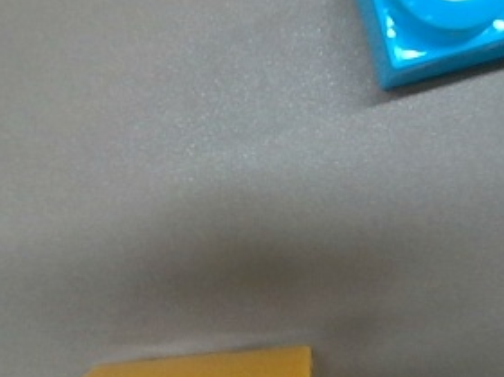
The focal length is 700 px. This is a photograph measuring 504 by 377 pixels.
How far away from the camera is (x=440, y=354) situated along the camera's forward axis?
19.2cm

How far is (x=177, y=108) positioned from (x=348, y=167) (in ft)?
0.166

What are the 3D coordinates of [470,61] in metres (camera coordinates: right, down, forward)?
(0.057, -0.033, 0.179)

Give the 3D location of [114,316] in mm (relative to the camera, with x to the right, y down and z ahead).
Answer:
(-39, 36, 199)

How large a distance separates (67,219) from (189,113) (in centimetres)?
4.6

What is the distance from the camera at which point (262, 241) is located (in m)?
0.195

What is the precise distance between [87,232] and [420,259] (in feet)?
0.307

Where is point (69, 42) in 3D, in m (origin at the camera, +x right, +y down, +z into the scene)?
(-0.052, -0.042, 0.198)

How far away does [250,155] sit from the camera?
0.195 m

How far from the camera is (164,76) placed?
196 millimetres

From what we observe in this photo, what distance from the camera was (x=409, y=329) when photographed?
0.193 meters

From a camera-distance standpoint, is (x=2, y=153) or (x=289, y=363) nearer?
(x=289, y=363)

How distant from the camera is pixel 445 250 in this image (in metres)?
0.192

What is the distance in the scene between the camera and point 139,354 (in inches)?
7.81

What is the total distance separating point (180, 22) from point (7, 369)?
111mm

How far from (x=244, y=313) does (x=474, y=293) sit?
0.209ft

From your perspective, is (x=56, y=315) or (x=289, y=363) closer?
(x=289, y=363)

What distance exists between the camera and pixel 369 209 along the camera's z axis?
193 mm

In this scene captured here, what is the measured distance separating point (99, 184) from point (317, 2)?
0.261ft

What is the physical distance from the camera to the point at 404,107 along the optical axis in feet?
0.630
